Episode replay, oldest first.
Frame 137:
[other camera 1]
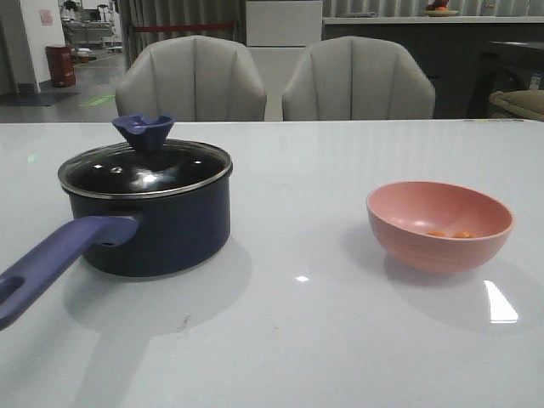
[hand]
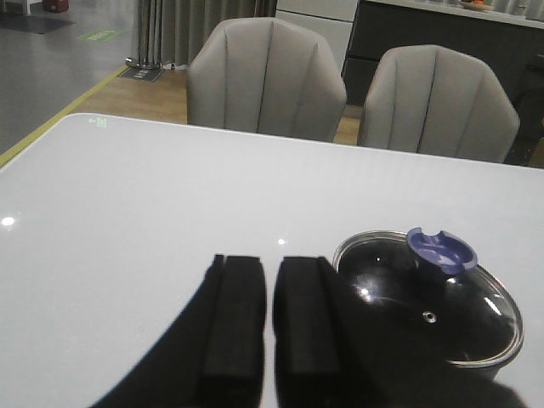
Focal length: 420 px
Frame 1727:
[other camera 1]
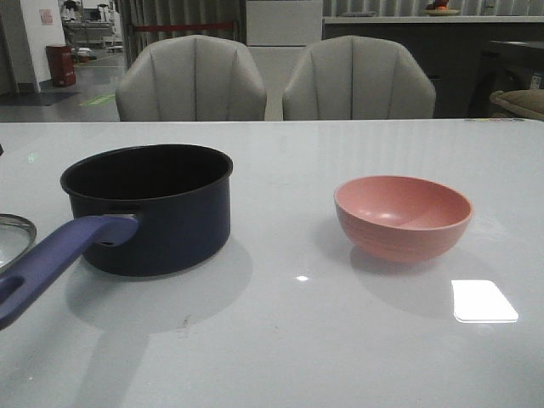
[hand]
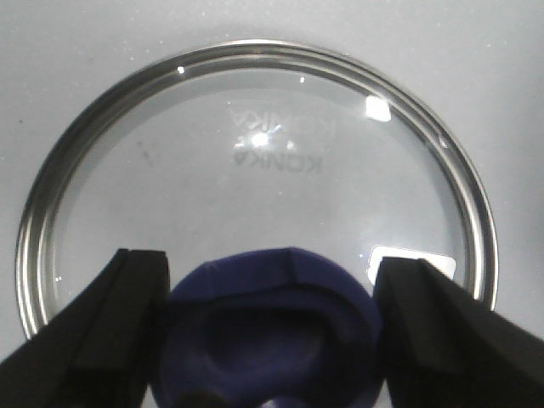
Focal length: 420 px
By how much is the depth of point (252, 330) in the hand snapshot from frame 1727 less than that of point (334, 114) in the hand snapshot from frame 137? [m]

1.11 m.

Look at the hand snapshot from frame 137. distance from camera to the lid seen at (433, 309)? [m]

~0.36 m.

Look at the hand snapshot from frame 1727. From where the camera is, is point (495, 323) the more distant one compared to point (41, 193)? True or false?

False.

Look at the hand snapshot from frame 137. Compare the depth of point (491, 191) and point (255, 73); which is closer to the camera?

Point (491, 191).

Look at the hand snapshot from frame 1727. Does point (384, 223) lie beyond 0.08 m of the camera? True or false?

True.

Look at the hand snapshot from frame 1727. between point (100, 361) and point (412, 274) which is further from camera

Point (412, 274).

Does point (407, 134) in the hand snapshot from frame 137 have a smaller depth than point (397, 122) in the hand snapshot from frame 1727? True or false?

False.

